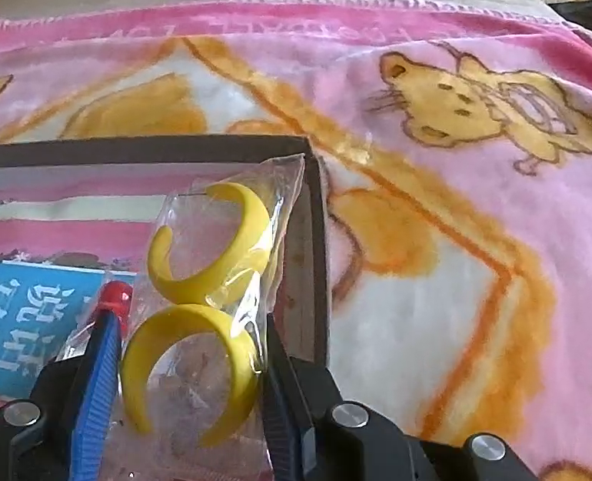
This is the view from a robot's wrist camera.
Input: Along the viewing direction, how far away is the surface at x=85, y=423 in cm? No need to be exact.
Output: 8 cm
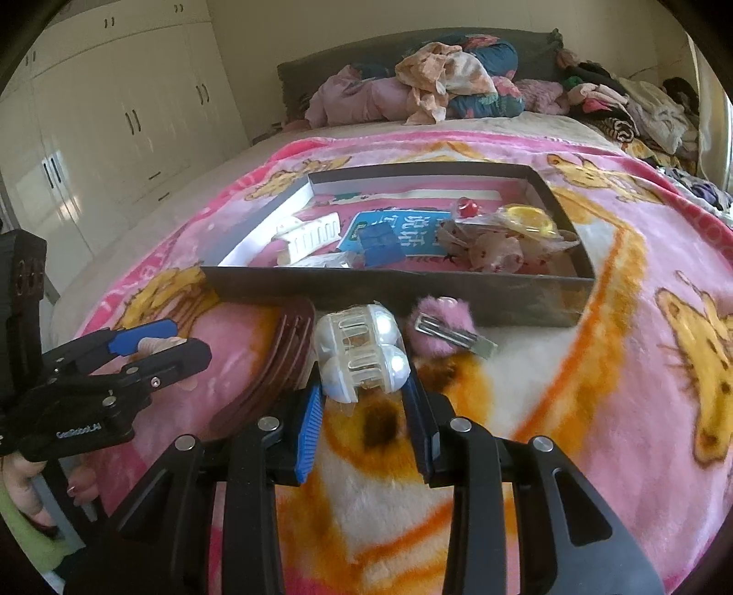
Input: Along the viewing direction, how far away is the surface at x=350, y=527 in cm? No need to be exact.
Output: 10 cm
